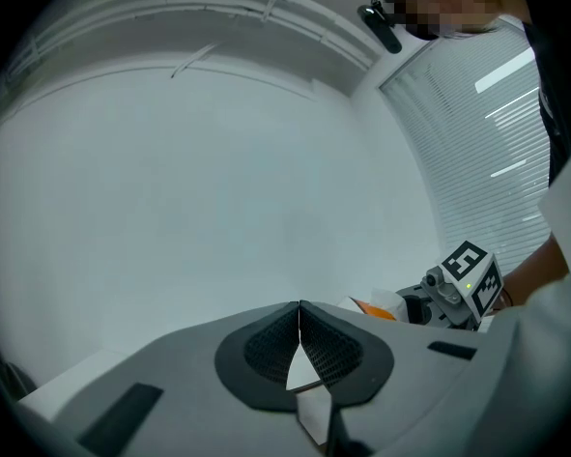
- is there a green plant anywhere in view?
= No, none visible.
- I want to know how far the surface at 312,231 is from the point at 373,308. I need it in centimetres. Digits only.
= 34.6
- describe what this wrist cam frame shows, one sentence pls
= A fisheye view over a gripper's dark textured fingers in a pale room, with a person at the right edge near a white device carrying black-and-white square markers, and window blinds behind.
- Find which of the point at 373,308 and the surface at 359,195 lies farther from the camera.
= surface at 359,195
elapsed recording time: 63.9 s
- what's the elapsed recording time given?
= The elapsed recording time is 63.9 s.
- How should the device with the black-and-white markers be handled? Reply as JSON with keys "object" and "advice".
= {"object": "white device with black-and-white square markers", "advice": "Hold it without covering or scuffing the marker faces, and avoid knocking it."}
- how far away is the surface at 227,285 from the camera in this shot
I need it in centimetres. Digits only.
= 36.2
